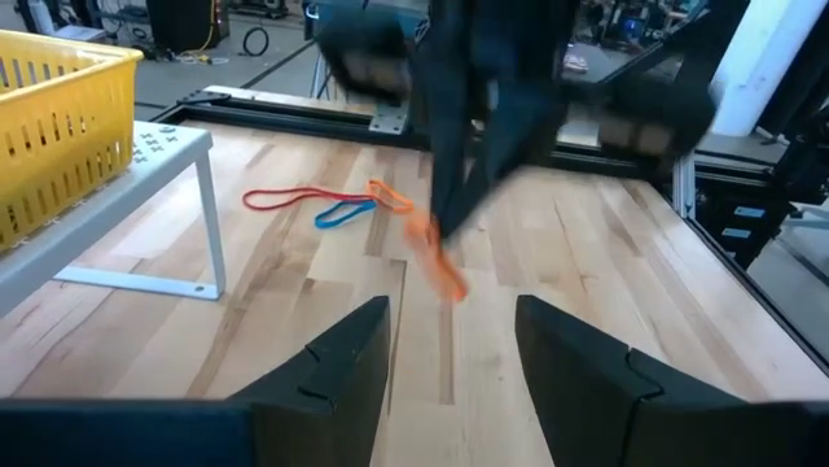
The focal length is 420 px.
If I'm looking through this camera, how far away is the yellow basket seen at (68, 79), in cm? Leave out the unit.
16.4

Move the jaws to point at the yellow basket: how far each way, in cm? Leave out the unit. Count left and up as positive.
[14.9, 5.8]

